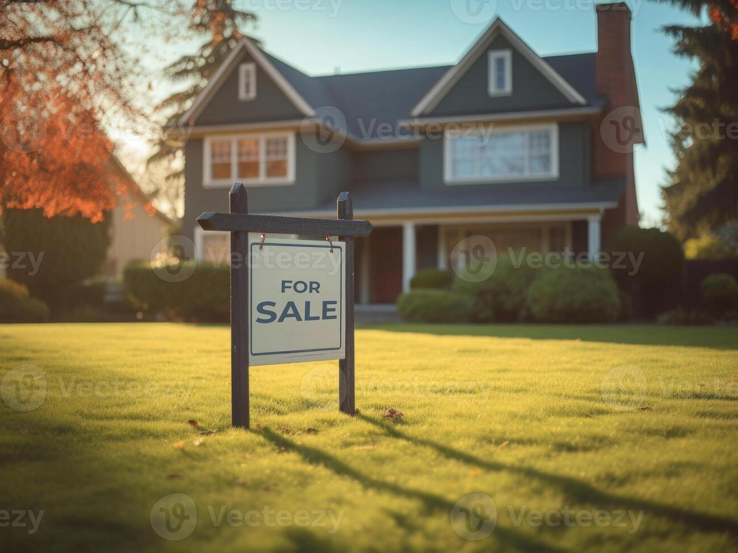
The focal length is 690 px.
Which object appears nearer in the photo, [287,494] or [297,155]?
[287,494]

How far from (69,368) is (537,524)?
6824 millimetres

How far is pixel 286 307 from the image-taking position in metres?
5.71

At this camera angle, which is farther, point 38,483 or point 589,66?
point 589,66

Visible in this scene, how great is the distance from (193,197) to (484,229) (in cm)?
1052

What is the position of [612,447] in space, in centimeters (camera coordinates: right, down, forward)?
(165, 116, 471)

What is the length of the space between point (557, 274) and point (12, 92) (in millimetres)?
12706

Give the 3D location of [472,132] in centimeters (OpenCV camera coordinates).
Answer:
(346, -481, 2310)

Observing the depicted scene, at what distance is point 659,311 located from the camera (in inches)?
839

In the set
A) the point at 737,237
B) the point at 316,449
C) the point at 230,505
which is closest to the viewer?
the point at 230,505

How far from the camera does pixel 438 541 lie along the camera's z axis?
323 centimetres

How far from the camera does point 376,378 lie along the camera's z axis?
7.86 meters

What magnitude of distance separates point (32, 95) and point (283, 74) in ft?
44.7

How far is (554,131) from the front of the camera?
2235 centimetres

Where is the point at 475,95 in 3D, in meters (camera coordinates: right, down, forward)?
(3.52, -5.99, 22.86)

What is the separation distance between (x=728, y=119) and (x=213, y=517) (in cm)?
2255

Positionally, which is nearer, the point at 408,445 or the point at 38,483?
the point at 38,483

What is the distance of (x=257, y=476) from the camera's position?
13.3 feet

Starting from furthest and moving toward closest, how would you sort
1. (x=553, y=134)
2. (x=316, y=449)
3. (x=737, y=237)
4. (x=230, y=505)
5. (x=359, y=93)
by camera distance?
(x=737, y=237), (x=359, y=93), (x=553, y=134), (x=316, y=449), (x=230, y=505)

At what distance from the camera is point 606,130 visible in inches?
936

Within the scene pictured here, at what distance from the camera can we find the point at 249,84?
2435 cm

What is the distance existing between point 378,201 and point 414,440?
1892cm

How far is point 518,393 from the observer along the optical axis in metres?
6.73
